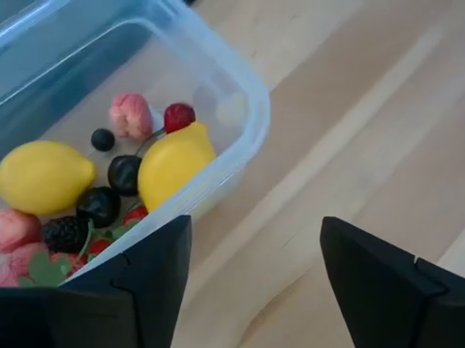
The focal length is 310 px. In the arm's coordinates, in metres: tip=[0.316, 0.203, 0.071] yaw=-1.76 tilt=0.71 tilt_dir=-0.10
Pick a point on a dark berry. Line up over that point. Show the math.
Dark berry: pixel (63, 230)
Spot straight below the gripper: (250, 258)
Offset right in the picture ≈ -0.106 m
Offset up in the picture ≈ 0.013 m
Picture right, in the arm's axes = (cos(yaw), sin(yaw)) = (cos(-1.76), sin(-1.76)) = (-0.188, -0.982)
Picture up, in the arm's axes = (-sin(yaw), cos(yaw)) = (0.982, -0.188)
Move = offset right × picture right + offset up × picture up = -0.106 × (-0.188, -0.982) + 0.013 × (0.982, -0.188) = (0.033, 0.102) m
New position = tip + move = (0.316, 0.203) + (0.033, 0.102) = (0.349, 0.305) m
Distance to move = √(0.033² + 0.102²) = 0.107 m
Lined up before moving (within 0.02 m)? 0.107 ≥ 0.02, so no
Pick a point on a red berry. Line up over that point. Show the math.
Red berry: pixel (179, 116)
Spot straight below the gripper: (250, 258)
Offset right in the picture ≈ -0.040 m
Offset up in the picture ≈ 0.081 m
Picture right, in the arm's axes = (cos(yaw), sin(yaw)) = (cos(-1.76), sin(-1.76)) = (-0.188, -0.982)
Picture up, in the arm's axes = (-sin(yaw), cos(yaw)) = (0.982, -0.188)
Move = offset right × picture right + offset up × picture up = -0.040 × (-0.188, -0.982) + 0.081 × (0.982, -0.188) = (0.087, 0.024) m
New position = tip + move = (0.316, 0.203) + (0.087, 0.024) = (0.403, 0.227) m
Distance to move = √(0.087² + 0.024²) = 0.090 m
Lined up before moving (within 0.02 m)? 0.090 ≥ 0.02, so no
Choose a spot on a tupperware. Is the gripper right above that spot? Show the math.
Tupperware: pixel (44, 92)
Spot straight below the gripper: (250, 258)
Offset right in the picture ≈ -0.153 m
Offset up in the picture ≈ 0.123 m
Picture right, in the arm's axes = (cos(yaw), sin(yaw)) = (cos(-1.76), sin(-1.76)) = (-0.188, -0.982)
Picture up, in the arm's axes = (-sin(yaw), cos(yaw)) = (0.982, -0.188)
Move = offset right × picture right + offset up × picture up = -0.153 × (-0.188, -0.982) + 0.123 × (0.982, -0.188) = (0.150, 0.127) m
New position = tip + move = (0.316, 0.203) + (0.150, 0.127) = (0.466, 0.330) m
Distance to move = √(0.150² + 0.127²) = 0.197 m
Lined up (within 0.02 m)? 0.197 ≥ 0.02, so no
